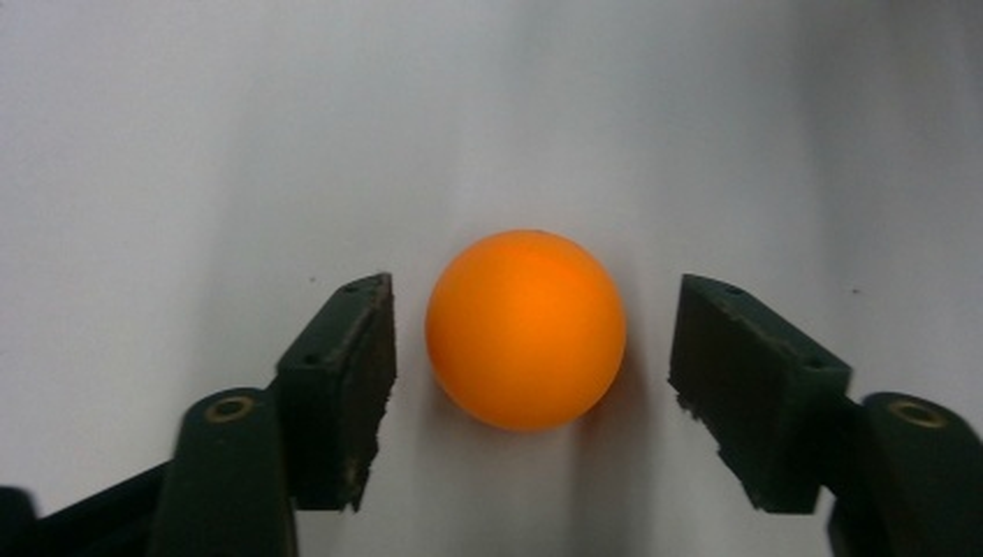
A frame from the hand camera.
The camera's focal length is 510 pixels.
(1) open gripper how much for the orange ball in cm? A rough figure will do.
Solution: 4 cm.
